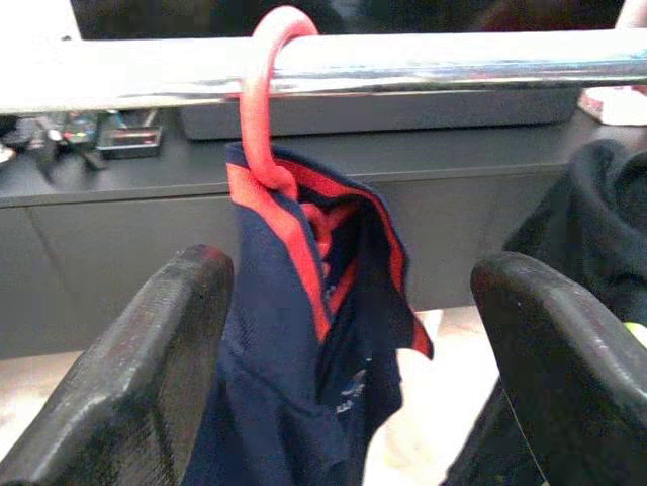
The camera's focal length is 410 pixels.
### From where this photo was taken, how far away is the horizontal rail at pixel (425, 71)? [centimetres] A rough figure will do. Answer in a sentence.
Its depth is about 14 centimetres.

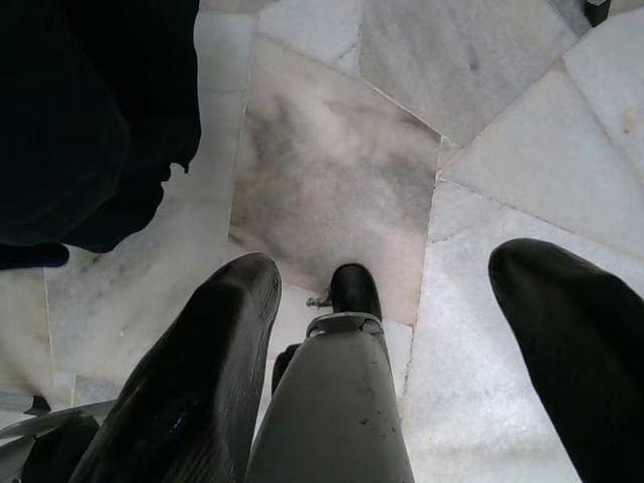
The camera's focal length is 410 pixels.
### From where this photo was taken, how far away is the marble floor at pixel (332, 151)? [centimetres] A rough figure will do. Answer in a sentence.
Its depth is about 64 centimetres.

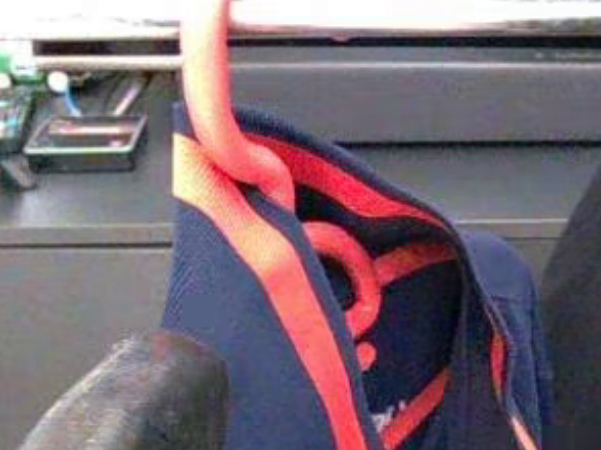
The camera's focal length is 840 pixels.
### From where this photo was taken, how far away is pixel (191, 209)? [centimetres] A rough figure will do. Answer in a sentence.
Its depth is about 18 centimetres.

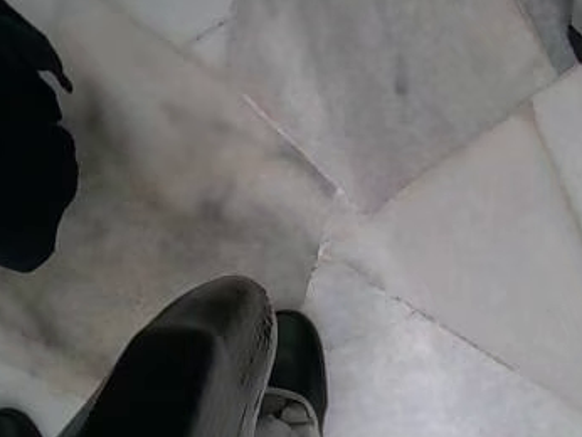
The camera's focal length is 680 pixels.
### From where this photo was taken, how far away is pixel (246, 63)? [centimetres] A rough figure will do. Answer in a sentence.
Its depth is about 68 centimetres.

